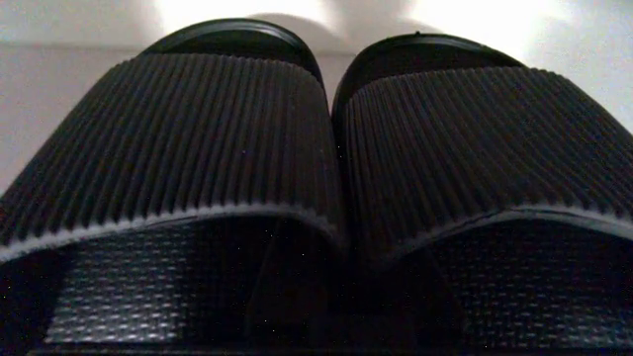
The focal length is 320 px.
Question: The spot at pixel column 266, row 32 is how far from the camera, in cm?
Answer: 15.1

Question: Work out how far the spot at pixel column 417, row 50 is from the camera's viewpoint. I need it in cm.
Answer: 14.7

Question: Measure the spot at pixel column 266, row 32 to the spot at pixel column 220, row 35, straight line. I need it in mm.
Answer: 21

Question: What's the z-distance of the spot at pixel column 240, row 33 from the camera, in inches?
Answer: 5.8

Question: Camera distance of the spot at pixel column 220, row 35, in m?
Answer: 0.146

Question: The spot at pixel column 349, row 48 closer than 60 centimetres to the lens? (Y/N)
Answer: Y

